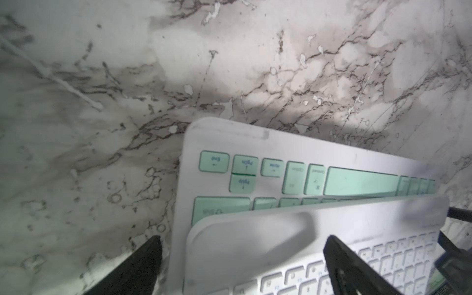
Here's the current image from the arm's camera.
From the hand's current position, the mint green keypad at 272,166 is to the right.
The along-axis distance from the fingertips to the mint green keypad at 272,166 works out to 0.013 metres.
